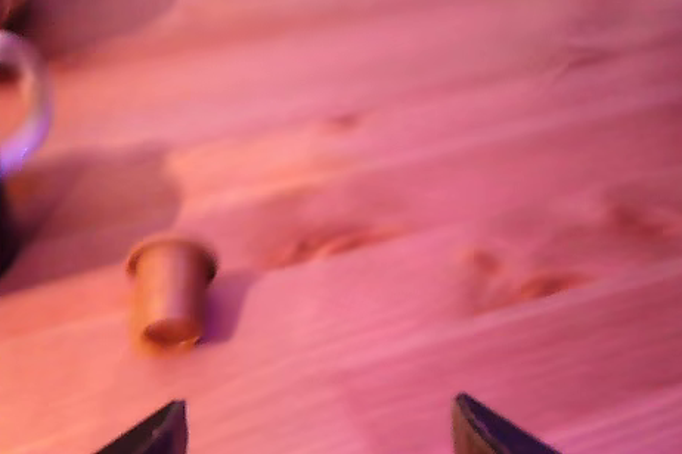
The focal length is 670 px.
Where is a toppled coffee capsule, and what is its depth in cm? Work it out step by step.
Position in the image: (171, 269)
Opposite edges: (171, 236), (171, 350)
Apparent size = 350 - 236 = 114 px
True size ~ 4.1 cm
Distance from the camera = focal length * true size / apparent size = 670 * 4.1 / 114 = 24.1 cm
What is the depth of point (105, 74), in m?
0.354
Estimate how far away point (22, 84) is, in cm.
34.8
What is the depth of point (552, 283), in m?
0.235
